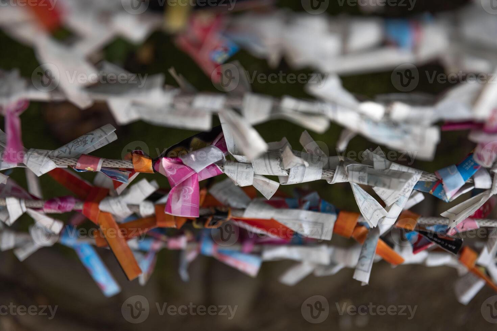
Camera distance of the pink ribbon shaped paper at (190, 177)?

38.3cm.

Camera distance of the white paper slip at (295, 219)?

42.0cm.

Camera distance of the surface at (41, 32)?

31.7cm.

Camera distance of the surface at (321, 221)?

41.7cm.

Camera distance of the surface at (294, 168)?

36.9cm.

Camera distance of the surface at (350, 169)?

37.3cm.

